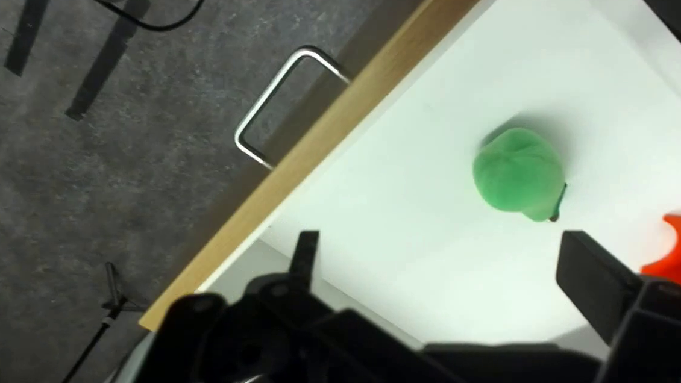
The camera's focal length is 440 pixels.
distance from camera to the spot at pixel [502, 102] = 0.354 meters
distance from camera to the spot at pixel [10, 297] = 1.996 meters
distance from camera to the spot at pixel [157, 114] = 1.282 meters
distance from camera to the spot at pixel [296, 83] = 1.155 meters
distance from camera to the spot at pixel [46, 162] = 1.462 meters
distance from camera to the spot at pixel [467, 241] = 0.449 meters
